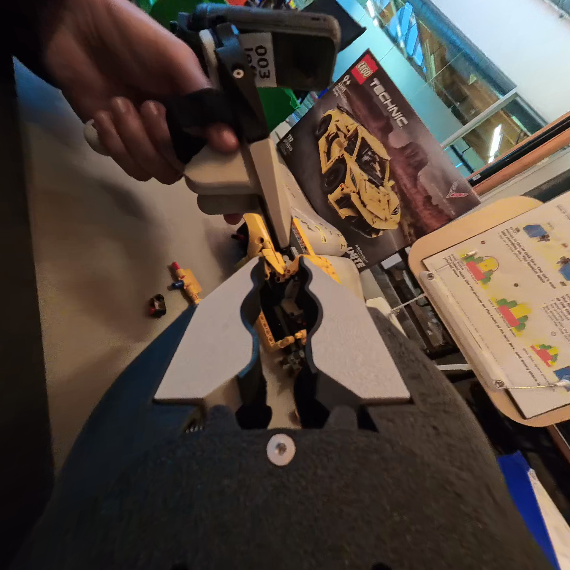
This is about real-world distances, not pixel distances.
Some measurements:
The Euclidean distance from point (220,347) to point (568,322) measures 54.6 centimetres.
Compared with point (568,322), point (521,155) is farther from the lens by 81.1 centimetres.
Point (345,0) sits 421.7 centimetres from the camera.
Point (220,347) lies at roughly 7.7 centimetres from the camera.
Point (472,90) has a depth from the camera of 337.1 centimetres.
